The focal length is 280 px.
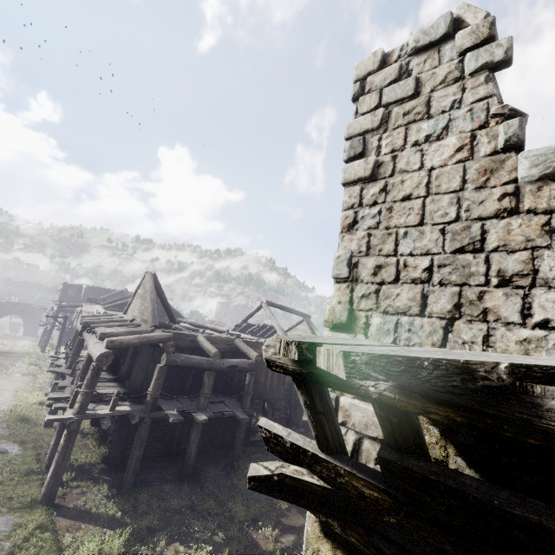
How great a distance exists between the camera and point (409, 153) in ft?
13.6

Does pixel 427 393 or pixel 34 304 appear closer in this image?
pixel 427 393

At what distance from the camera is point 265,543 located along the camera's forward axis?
9031 millimetres

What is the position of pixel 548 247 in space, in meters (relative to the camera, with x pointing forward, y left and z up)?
(2.93, -2.86, 0.32)

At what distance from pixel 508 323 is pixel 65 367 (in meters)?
18.8

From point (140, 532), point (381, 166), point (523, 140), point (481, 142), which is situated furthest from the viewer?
point (140, 532)

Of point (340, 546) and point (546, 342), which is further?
point (340, 546)

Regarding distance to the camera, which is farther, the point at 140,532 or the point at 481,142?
the point at 140,532

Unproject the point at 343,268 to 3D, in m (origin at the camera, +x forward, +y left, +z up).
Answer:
(4.38, -1.05, 0.14)

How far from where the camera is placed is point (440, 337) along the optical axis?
338 cm

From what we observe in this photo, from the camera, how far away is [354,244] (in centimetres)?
440

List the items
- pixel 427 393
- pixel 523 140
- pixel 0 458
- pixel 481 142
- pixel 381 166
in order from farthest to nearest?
pixel 0 458 → pixel 381 166 → pixel 481 142 → pixel 523 140 → pixel 427 393

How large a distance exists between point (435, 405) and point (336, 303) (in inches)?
111

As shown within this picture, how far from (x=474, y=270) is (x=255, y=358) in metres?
12.1

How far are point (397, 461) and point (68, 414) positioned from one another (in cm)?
1185

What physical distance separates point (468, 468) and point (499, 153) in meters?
3.64

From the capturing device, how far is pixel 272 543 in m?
9.07

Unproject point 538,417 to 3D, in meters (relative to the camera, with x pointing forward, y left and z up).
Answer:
(1.31, -1.23, -0.66)

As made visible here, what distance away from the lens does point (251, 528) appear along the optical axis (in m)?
9.42

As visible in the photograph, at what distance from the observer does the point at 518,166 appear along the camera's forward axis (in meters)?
3.24

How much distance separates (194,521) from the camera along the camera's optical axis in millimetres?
9391

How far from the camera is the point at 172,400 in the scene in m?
13.1

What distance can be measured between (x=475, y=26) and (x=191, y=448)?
14.9m
